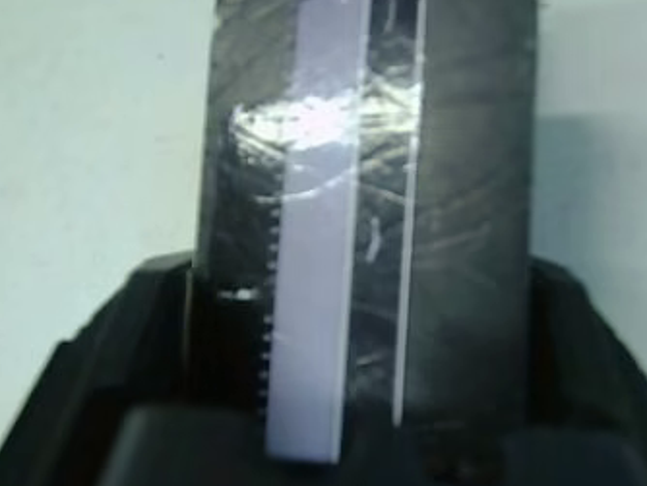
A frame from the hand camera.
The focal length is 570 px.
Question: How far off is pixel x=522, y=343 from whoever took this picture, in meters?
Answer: Its depth is about 0.081 meters.

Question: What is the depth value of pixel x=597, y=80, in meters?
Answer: Close to 0.156 meters.

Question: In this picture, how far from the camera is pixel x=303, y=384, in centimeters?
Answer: Depth: 8.9 centimeters.

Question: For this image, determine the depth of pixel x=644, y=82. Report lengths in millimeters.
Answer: Depth: 152 millimeters.

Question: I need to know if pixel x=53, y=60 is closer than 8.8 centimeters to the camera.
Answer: Nope

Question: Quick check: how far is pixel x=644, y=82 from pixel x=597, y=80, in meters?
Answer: It's about 0.011 meters.

